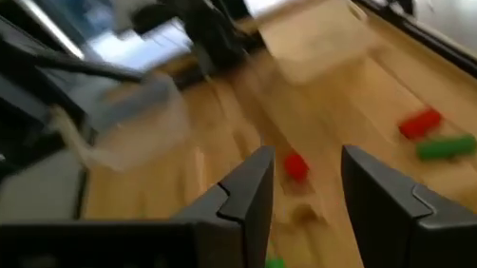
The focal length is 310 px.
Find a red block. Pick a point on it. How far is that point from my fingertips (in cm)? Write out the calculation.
Where the fingertips would meet: pixel (312, 156), depth ≈ 10.9 cm
Red block: pixel (413, 127), depth ≈ 46.1 cm
Forward = object depth − fingertip depth = 46.1 − 10.9 = 35.2 cm
Right of the fingertips ≈ 18.6 cm
Down from the fingertips ≈ 1.7 cm
Straight-line distance = √(forward² + right² + down²) = √(35.2² + 18.6² + 1.7²) = 39.8 cm
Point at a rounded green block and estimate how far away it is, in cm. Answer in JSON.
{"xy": [445, 147], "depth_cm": 42.3}
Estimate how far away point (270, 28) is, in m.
0.664
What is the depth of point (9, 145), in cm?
73.4
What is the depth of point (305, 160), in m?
0.500
